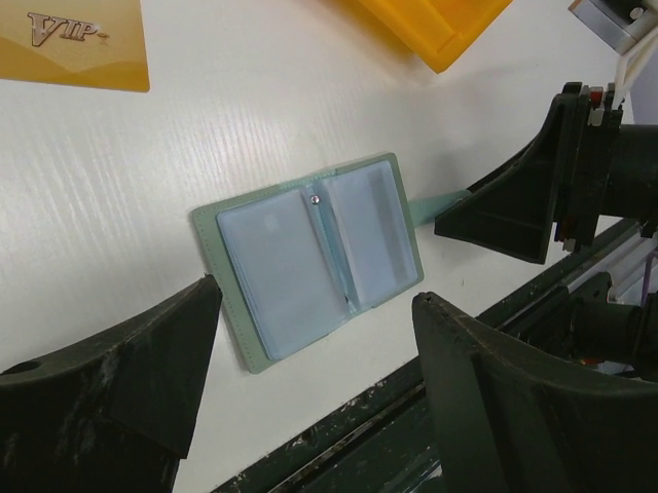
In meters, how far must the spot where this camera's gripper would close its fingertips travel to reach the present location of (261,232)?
0.106

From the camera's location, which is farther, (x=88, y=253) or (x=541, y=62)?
(x=541, y=62)

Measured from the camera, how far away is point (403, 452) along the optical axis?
0.317 m

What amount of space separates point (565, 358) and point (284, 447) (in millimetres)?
337

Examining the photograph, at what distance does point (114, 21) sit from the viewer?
0.678ft

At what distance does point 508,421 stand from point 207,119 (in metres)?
0.219

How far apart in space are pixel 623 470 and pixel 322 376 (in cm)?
23.6

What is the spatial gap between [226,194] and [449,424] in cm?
17.9

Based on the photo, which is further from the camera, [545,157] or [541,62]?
[541,62]

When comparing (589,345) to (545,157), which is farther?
(589,345)

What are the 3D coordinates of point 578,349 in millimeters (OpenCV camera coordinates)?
(270, 107, 436)

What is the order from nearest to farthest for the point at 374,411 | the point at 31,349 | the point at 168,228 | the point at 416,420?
the point at 31,349 → the point at 168,228 → the point at 374,411 → the point at 416,420

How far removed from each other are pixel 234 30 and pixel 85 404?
9.25 inches

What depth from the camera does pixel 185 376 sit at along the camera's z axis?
0.407 ft

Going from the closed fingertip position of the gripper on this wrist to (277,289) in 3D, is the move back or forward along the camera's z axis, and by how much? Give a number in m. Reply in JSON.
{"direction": "forward", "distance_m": 0.099}

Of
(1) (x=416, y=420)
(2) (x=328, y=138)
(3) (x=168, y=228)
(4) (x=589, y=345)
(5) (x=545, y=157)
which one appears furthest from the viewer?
(4) (x=589, y=345)

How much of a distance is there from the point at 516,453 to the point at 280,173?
0.710ft

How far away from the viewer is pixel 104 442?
0.263ft

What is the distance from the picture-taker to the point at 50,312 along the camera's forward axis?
19.0 centimetres

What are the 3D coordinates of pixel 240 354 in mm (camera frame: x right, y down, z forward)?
(-55, 62, 242)

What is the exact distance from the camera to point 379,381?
0.305m

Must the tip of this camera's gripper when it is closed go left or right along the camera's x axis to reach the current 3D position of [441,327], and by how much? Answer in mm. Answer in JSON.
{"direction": "right", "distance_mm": 38}

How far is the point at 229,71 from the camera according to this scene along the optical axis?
0.241 metres

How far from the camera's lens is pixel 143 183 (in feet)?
0.699

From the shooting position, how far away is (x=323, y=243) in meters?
0.265

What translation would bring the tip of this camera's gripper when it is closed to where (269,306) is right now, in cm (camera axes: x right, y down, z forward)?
(-3.1, 1.5, 9.7)

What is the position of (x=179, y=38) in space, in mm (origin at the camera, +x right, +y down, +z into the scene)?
(-86, -120, 225)
